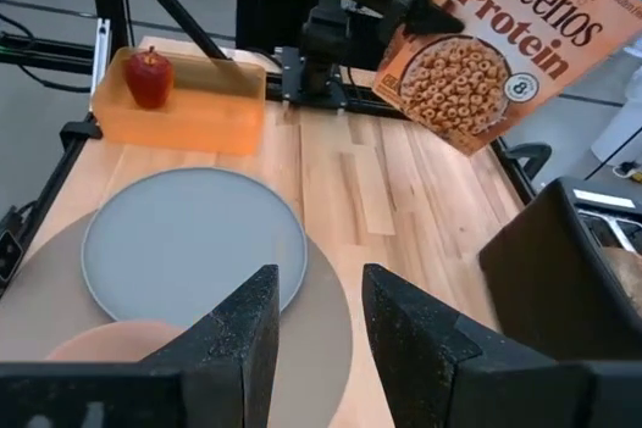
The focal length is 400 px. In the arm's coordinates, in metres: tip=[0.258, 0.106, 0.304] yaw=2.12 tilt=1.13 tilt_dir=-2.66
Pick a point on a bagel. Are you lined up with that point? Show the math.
Bagel: pixel (635, 282)
Where the gripper would land, going straight down: below the image
Offset right in the image ~ 0.345 m
Offset up in the image ~ 0.145 m
Image right, in the arm's axes = (cos(yaw), sin(yaw)) = (cos(2.12), sin(2.12)) = (-0.522, 0.853)
Image up, in the arm's axes = (-sin(yaw), cos(yaw)) = (-0.853, -0.522)
Move = offset right * image right + offset up * image up = 0.345 * (-0.522, 0.853) + 0.145 * (-0.853, -0.522) = (-0.304, 0.219) m
Target = tip + move = (0.258, 0.106) + (-0.304, 0.219) = (-0.046, 0.325) m
Distance to move = sqrt((-0.304)**2 + 0.219**2) = 0.375 m
Lined up (within 0.02 m)? 0.375 >= 0.02, so no
